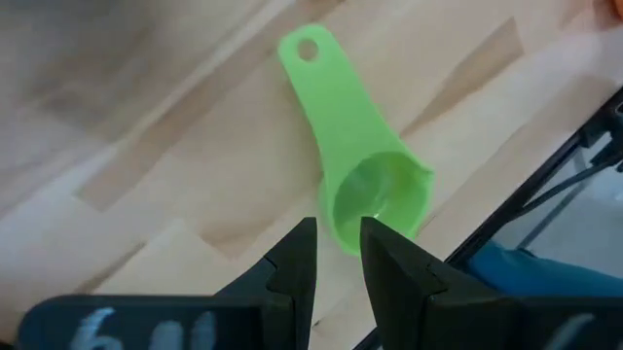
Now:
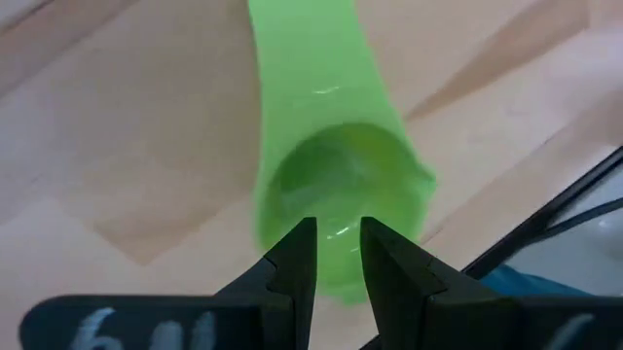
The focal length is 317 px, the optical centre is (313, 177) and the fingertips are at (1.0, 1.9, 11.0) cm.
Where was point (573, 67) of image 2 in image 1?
[521, 82]
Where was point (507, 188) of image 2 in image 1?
[489, 174]
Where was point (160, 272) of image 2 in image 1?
[242, 264]
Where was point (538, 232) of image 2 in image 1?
[519, 210]
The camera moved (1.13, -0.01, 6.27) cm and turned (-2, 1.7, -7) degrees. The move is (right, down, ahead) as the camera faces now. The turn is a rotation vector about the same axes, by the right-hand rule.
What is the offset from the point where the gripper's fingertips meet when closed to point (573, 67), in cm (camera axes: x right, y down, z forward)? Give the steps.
In image 1: (521, 82)
Lens distortion: small
Without the rotation = (521, 82) rotated by (2, -1.7, 7) degrees = (520, 97)
Disparity in x = 520 − 573 = -53 px
Pixels from centre = 520 − 313 = 207 px
Depth = (focal length × move right − pixels from centre × move ahead) / disparity = (317 × 1.13 − 207 × 6.27) / (-53) = (358.21 − 1297.89) / (-53) = -939.68 / (-53) = 17.7 cm
Right of the camera ≈ 14.8 cm
Down from the camera ≈ -6.3 cm
From the fingertips = (right, down, depth) − fingertips = (14.8, -6.3, 17.7) − (1.0, 1.9, 11.0) = (13.8, -8.2, 6.7) cm
Is that point where the fingertips would close? no
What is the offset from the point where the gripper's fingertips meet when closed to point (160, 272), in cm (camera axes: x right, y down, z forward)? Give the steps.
In image 1: (242, 264)
Lens distortion: small
Without the rotation = (242, 264) rotated by (2, -1.7, 7) degrees = (223, 243)
Disparity in x = 223 − 160 = 63 px
Pixels from centre = 223 − 313 = -90 px
Depth = (focal length × move right − pixels from centre × move ahead) / disparity = (317 × 1.13 − (-90) × 6.27) / 63 = (358.21 − (-564.3)) / 63 = 922.51 / 63 = 14.6 cm
Right of the camera = (x − centre x) × depth / focal length = (160 − 313) × 14.6 / 317 = -7.0 cm
Down from the camera = (y − centre y) × depth / focal length = (272 − 177) × 14.6 / 317 = 4.4 cm
From the fingertips = (right, down, depth) − fingertips = (-7.0, 4.4, 14.6) − (1.0, 1.9, 11.0) = (-8.0, 2.5, 3.6) cm
Is that point where the fingertips would close? no
